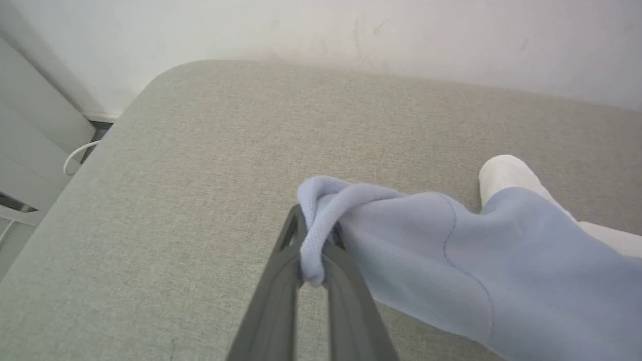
distance the surface at x=521, y=89 and the surface at x=287, y=121 Roughly 44.8 centimetres
distance from camera to the surface at x=213, y=248? Roughly 20.7 centimetres
How far does the surface at x=293, y=156 lie from the point of view of this shot? Roughly 25.5 centimetres
In three-dimensional space, how far apart are the surface at x=218, y=265 and the surface at x=61, y=203? Roughly 20.2 centimetres
What distance is the surface at x=287, y=121 from the camera at? Roughly 28.8 centimetres
